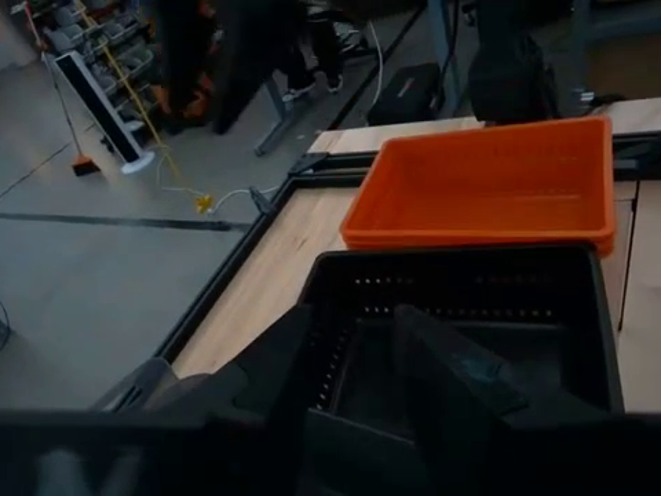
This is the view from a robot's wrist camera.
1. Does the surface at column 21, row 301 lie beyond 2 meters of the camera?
yes
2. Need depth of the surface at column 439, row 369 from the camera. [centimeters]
7.9 centimeters
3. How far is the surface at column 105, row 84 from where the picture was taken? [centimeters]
333.8 centimeters
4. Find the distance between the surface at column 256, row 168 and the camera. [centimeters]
281.2 centimeters
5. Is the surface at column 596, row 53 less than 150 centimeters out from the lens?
no
